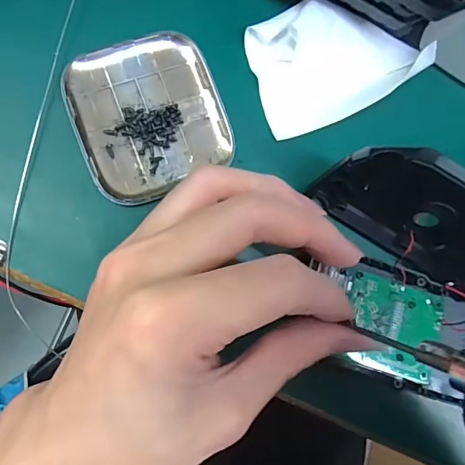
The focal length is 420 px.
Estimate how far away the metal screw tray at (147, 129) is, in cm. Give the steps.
Edges: (105, 47), (162, 198)
Real span ~ 7.5 cm
Apparent span = sqrt((162 - 105)**2 + (198 - 47)**2) = 161 px
Depth = focal length * real span / apparent span = 420 * 7.5 / 161 = 19.6 cm
